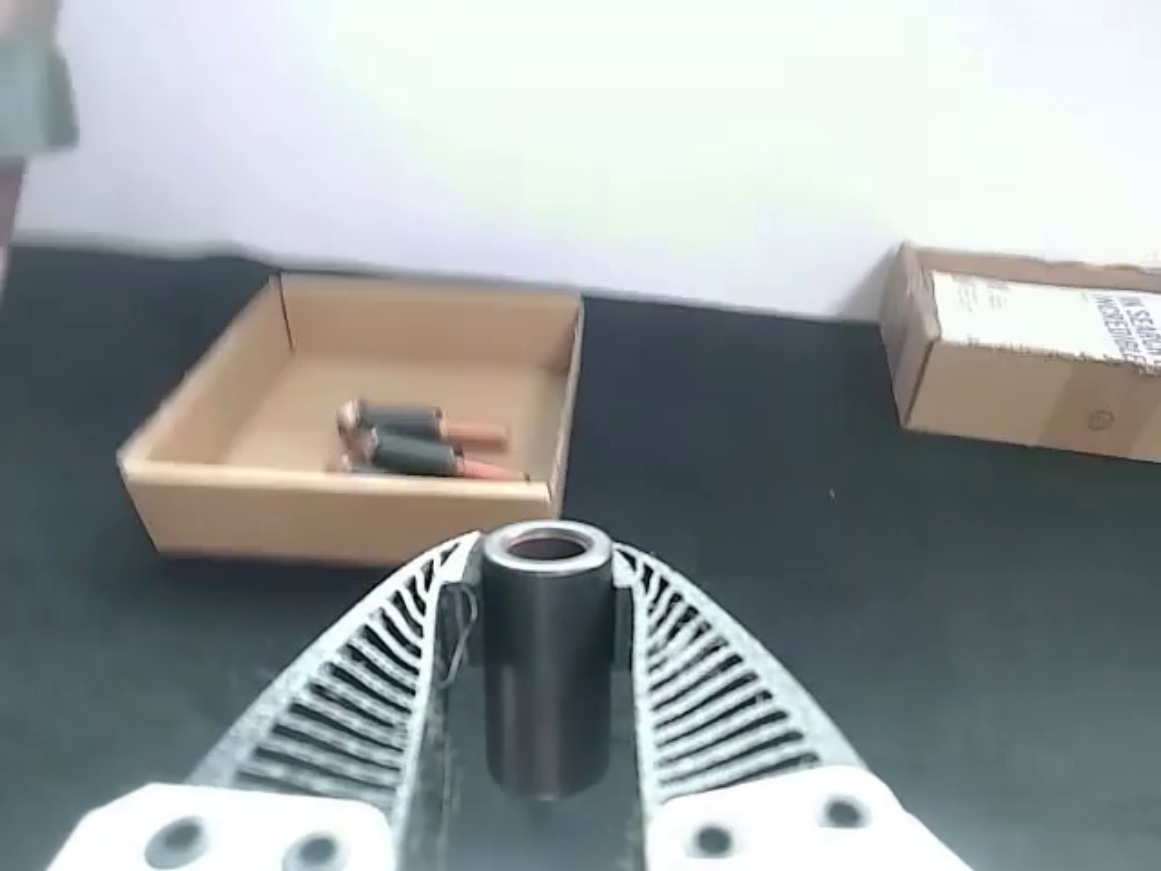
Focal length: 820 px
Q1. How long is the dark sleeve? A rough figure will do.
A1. 42 mm.

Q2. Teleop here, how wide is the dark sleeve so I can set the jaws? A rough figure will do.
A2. 20 mm.

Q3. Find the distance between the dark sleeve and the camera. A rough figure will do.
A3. 119 mm.

